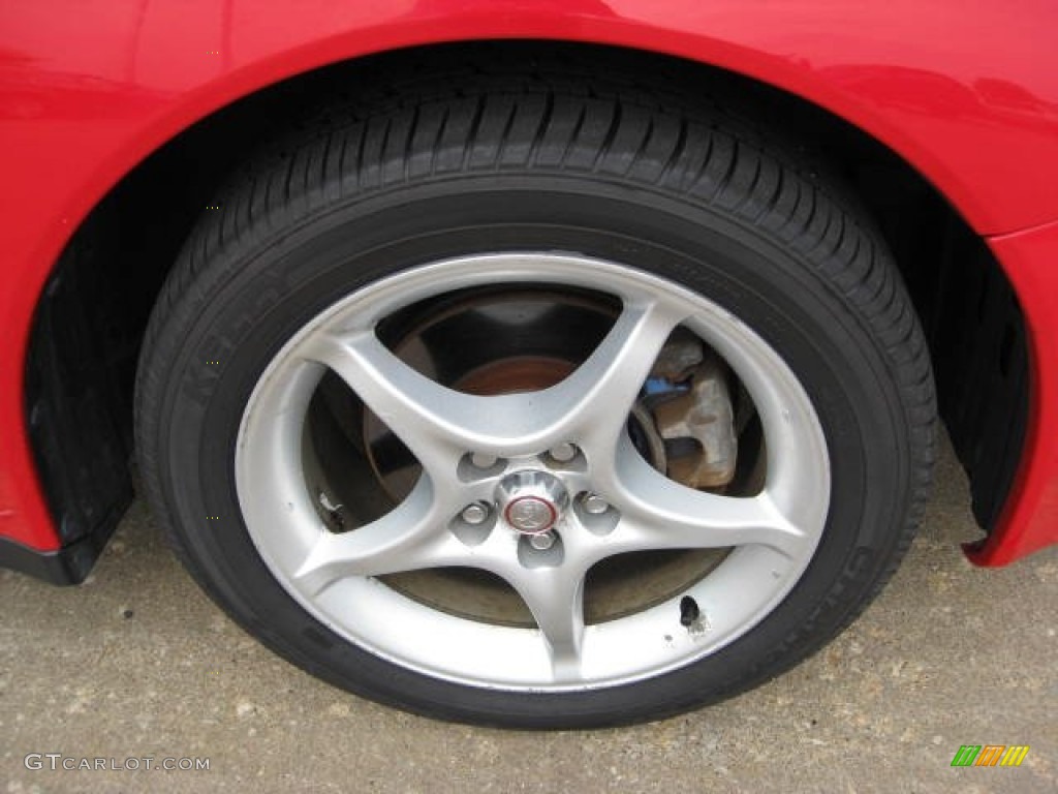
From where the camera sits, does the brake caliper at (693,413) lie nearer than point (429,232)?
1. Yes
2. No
2
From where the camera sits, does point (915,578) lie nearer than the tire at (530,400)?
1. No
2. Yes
1
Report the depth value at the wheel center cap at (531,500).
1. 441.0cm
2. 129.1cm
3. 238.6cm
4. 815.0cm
2
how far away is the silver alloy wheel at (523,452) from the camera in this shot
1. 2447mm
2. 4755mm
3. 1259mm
3
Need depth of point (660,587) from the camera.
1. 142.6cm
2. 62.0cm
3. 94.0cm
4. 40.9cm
1
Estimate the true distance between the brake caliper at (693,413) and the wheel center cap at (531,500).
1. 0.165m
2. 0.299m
1
